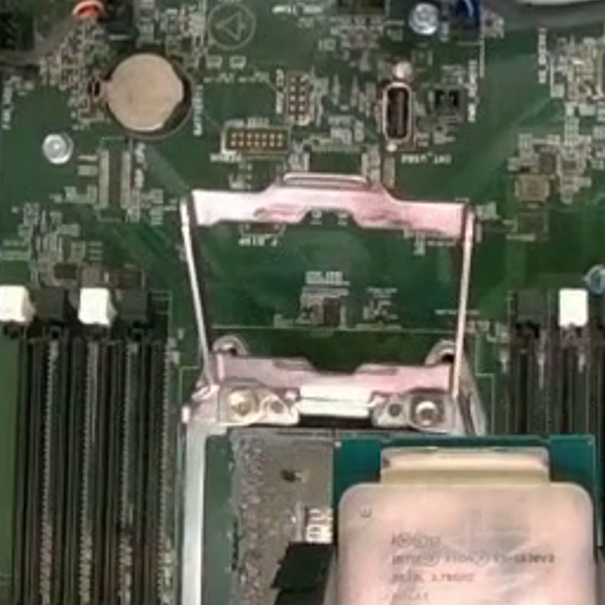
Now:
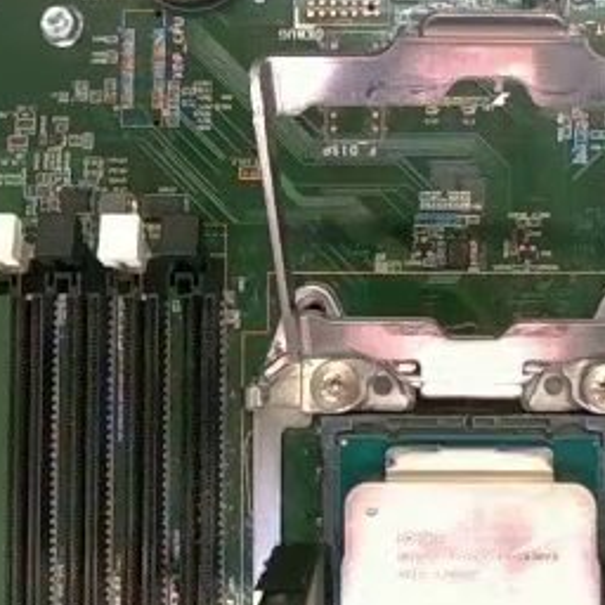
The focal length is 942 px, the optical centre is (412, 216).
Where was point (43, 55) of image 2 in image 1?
[44, 168]
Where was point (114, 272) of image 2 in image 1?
[90, 327]
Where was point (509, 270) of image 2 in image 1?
[367, 328]
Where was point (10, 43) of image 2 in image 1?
[21, 159]
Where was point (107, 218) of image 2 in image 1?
[86, 291]
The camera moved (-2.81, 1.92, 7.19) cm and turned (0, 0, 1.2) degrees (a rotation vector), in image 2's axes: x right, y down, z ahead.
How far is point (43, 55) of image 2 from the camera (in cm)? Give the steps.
Match in image 1: (44, 168)
Lens distortion: small
With the camera's turn undone = (44, 168) rotated by (0, 0, -1.2) degrees = (43, 176)
Shift in y = 176 − 55 = 121 px
Pixels from centre = 176 − 216 = -40 px
Depth = (focal length × move down − pixels from centre × move ahead) / shift = (942 × 1.92 − (-40) × 7.19) / 121 = (1808.64 − (-287.6)) / 121 = 2096.24 / 121 = 17.3 cm
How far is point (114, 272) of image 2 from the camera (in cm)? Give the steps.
Match in image 1: (90, 327)
Lens distortion: small
With the camera's turn undone = (90, 327) rotated by (0, 0, -1.2) degrees = (92, 334)
Shift in y = 334 − 272 = 62 px
Pixels from centre = 334 − 216 = 118 px
Depth = (focal length × move down − pixels from centre × move ahead) / shift = (942 × 1.92 − 118 × 7.19) / 62 = (1808.64 − 848.42) / 62 = 960.22 / 62 = 15.5 cm
